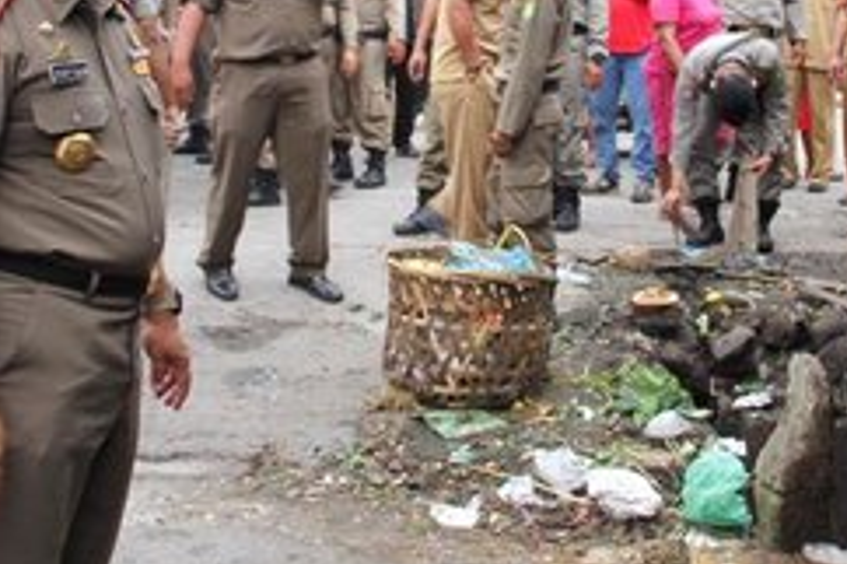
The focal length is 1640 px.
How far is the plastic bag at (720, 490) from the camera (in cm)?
518.0
